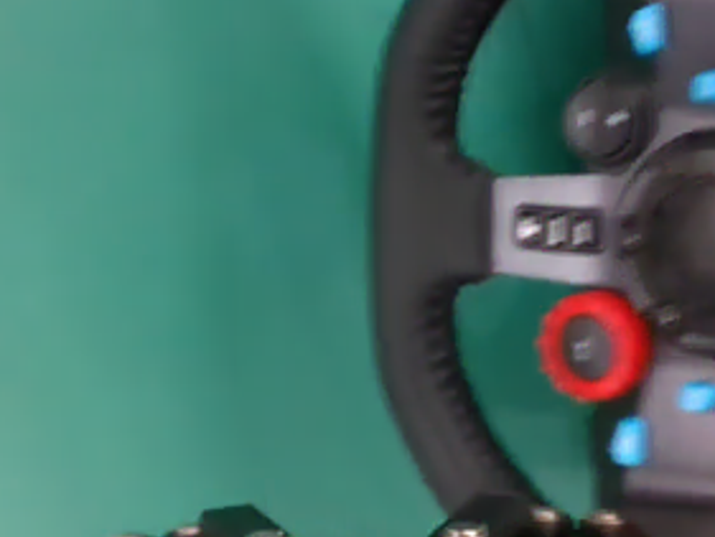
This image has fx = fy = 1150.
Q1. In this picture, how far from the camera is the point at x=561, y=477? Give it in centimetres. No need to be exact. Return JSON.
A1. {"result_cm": 41}

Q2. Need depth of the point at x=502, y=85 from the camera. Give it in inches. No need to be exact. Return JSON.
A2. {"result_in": 15}

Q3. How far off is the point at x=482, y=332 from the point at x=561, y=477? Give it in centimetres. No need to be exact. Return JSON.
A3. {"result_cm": 6}

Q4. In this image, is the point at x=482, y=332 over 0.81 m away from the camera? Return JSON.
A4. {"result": false}

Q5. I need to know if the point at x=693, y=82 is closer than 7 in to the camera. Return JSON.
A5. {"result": false}

